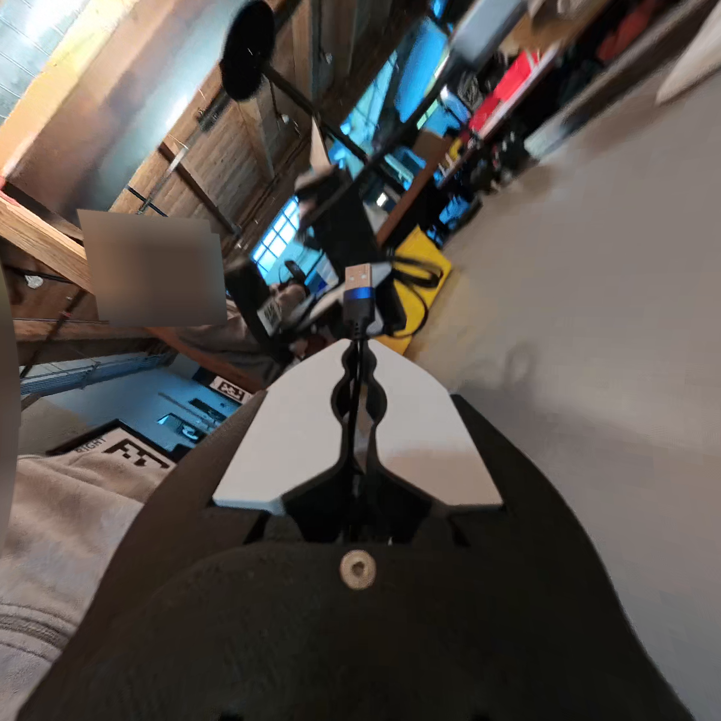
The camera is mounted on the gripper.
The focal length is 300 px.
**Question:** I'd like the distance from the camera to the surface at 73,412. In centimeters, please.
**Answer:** 352.8 cm

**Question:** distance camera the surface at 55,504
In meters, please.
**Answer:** 0.257 m

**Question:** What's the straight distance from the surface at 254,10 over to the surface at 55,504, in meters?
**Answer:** 2.039 m

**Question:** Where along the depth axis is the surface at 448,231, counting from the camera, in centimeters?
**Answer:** 90.4 cm

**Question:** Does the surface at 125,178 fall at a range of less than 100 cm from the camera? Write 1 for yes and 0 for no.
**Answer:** 0

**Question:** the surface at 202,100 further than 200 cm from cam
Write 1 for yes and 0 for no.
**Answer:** 1

